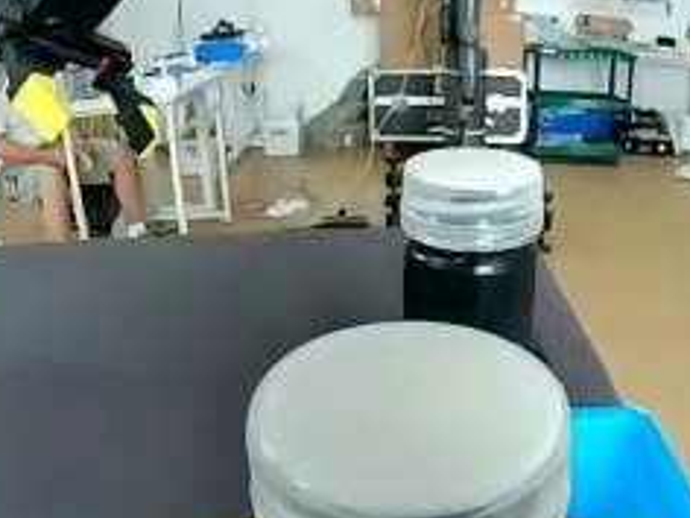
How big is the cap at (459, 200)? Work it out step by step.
Physical size ≈ 3.9 cm
Opposite edges: (402, 200), (542, 200)
Apparent size = 542 - 402 = 140 px
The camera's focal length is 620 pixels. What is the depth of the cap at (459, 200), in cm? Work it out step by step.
Depth = focal length · physical size / apparent size = 620 · 3.9 / 140 = 17.3 cm
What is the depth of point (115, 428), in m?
0.36
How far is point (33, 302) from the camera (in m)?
0.51
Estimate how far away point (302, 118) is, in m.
4.10
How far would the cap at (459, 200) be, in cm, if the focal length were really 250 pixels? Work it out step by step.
Depth = focal length · physical size / apparent size = 250 · 3.9 / 140 = 7.0 cm
